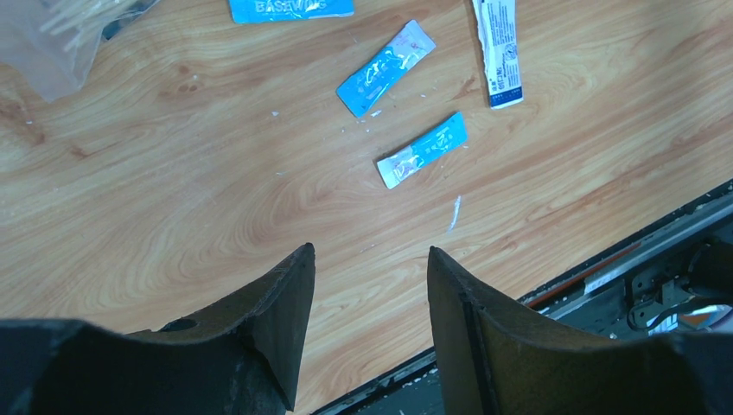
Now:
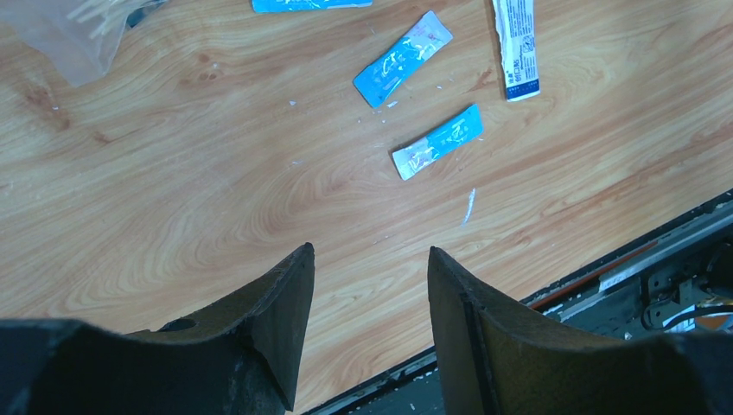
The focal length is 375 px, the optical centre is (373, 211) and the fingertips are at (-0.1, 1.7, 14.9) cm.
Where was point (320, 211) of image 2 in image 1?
[305, 221]
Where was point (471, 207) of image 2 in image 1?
[457, 214]
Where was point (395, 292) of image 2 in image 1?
[382, 300]
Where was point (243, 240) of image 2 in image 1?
[227, 252]
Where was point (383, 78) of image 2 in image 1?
[366, 87]
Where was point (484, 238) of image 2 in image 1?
[470, 244]
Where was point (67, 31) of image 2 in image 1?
[40, 44]
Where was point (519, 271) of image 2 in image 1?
[505, 275]
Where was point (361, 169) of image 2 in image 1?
[346, 178]
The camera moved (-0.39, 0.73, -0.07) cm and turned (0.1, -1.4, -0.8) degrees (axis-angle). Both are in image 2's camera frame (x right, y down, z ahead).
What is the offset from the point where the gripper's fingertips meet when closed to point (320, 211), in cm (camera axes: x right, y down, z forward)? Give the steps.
Match in image 1: (305, 221)
Lens distortion: small
Corrected for the turn = (305, 221) rotated by (-0.1, 1.4, 0.8) degrees = (314, 221)
Shift in y = 221 - 211 = 10 px
Pixels from centre = 221 - 211 = 10 px
Depth = (focal length * move down - pixels from centre * move ahead) / shift = (375 * 0.73 - 10 * (-0.07)) / 10 = (273.75 - (-0.7)) / 10 = 274.45 / 10 = 27.4 cm
Right of the camera = (x - centre x) * depth / focal length = (320 - 373) * 27.4 / 375 = -3.9 cm
Down from the camera = (y - centre y) * depth / focal length = (211 - 211) * 27.4 / 375 = 0.0 cm
From the fingertips = (right, down, depth) - fingertips = (-3.9, 0.0, 27.4) - (-0.1, 1.7, 14.9) = (-3.8, -1.7, 12.5) cm
Between the fingers? no
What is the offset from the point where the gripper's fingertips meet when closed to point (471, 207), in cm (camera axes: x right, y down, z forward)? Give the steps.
Match in image 1: (457, 214)
Lens distortion: small
Corrected for the turn = (457, 214) rotated by (-0.1, 1.4, 0.8) degrees = (467, 216)
Shift in y = 216 - 207 = 9 px, too small to triangulate
Estimated depth ~ 31.0 cm
Right of the camera = (x - centre x) * depth / focal length = (471 - 373) * 31.0 / 375 = 8.1 cm
Down from the camera = (y - centre y) * depth / focal length = (207 - 211) * 31.0 / 375 = -0.3 cm
From the fingertips = (right, down, depth) - fingertips = (8.1, -0.3, 31.0) - (-0.1, 1.7, 14.9) = (8.2, -2.0, 16.1) cm
Between the fingers? no
